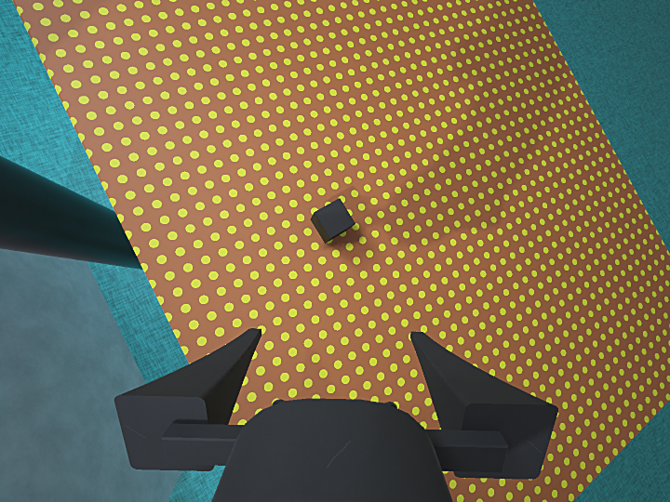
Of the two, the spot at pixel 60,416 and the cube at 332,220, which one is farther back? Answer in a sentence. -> Of the spot at pixel 60,416 and the cube at 332,220, the one farther from the camera is the spot at pixel 60,416.
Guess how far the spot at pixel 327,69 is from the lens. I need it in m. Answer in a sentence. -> The distance from the camera to the spot at pixel 327,69 is 0.277 m.
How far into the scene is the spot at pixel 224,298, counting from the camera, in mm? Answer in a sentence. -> The camera sees the spot at pixel 224,298 at a depth of 226 mm.
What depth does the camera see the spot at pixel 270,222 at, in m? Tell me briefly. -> The spot at pixel 270,222 sits 0.243 m from the camera.
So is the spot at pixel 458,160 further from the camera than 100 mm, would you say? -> yes
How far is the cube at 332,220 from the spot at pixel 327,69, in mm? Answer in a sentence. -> The real-world distance between the cube at 332,220 and the spot at pixel 327,69 is approximately 168 mm.
